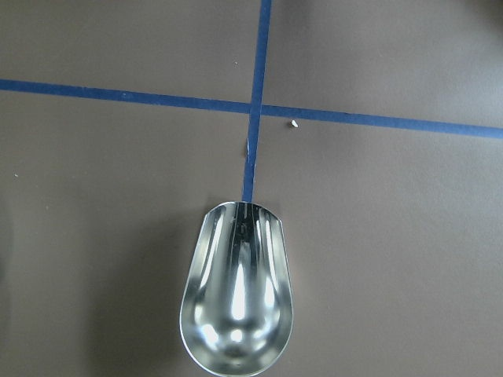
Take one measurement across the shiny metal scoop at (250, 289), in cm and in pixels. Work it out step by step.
Real span ~ 9.4 cm
Endpoints: (185, 289), (290, 289)
Apparent span = 290 - 185 = 105 px
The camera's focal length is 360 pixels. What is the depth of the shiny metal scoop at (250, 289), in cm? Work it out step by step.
Depth = focal length * real span / apparent span = 360 * 9.4 / 105 = 32.2 cm
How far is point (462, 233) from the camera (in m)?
0.354
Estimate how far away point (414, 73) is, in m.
0.348
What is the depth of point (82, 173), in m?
0.337
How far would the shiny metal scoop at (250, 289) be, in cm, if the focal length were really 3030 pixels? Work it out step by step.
Depth = focal length * real span / apparent span = 3030 * 9.4 / 105 = 271.3 cm
